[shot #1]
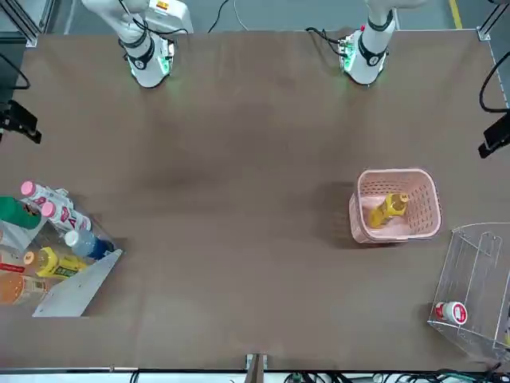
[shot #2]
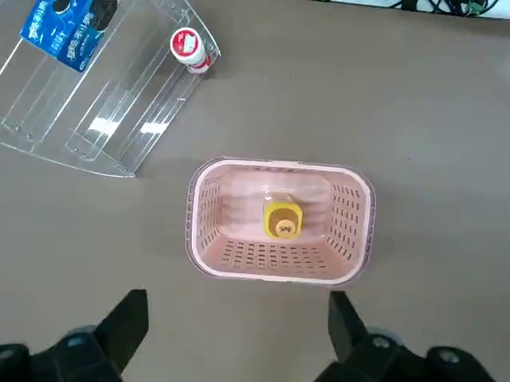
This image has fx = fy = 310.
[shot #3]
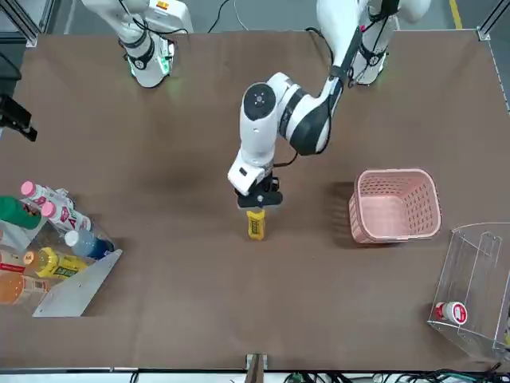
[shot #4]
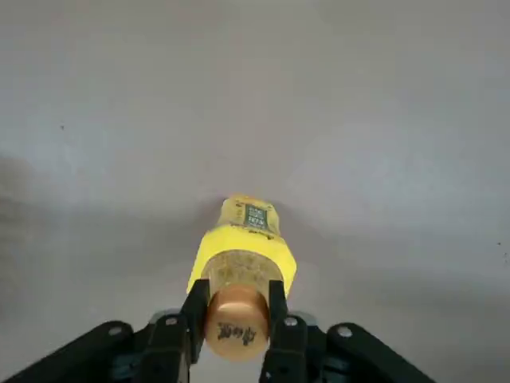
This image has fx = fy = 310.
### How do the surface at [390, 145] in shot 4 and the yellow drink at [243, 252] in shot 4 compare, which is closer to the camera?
The yellow drink at [243, 252] in shot 4 is closest.

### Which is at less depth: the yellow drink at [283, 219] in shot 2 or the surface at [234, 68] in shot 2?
The yellow drink at [283, 219] in shot 2, I think.

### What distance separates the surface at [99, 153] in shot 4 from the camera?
It's 37.3 centimeters away.

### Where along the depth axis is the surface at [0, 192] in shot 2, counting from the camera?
It's roughly 66.8 centimeters from the lens.

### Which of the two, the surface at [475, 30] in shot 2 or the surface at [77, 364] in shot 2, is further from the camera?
That would be the surface at [475, 30] in shot 2.

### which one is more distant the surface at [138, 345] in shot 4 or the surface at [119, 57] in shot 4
It's the surface at [119, 57] in shot 4.

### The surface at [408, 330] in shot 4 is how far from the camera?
38.7 centimeters.

